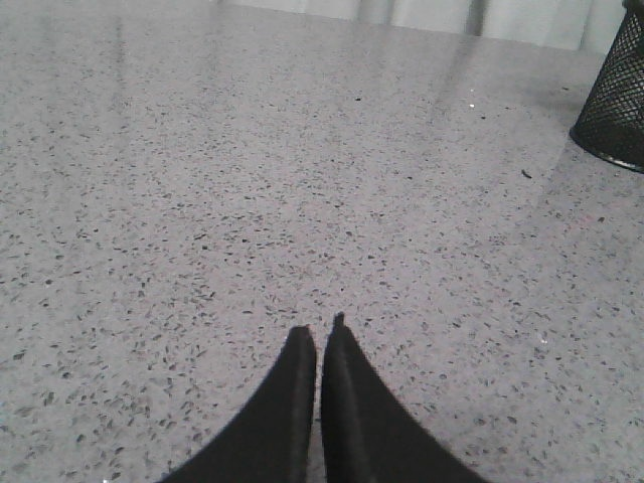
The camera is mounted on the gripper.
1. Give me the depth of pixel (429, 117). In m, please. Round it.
0.37 m
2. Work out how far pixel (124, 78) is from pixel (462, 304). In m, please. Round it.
0.27 m
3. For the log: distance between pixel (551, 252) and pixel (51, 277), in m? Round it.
0.22 m
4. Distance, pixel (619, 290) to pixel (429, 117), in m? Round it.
0.18 m
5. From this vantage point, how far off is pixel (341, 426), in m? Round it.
0.08 m
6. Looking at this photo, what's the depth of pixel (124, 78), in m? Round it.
0.34 m
